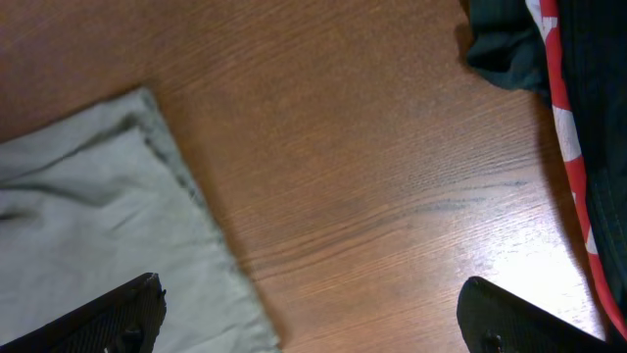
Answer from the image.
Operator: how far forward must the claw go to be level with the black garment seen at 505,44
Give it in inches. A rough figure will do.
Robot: 7 inches
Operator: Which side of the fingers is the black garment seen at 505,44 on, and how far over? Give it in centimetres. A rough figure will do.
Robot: 14 centimetres right
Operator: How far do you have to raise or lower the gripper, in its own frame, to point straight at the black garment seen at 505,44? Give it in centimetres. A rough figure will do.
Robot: 6 centimetres up
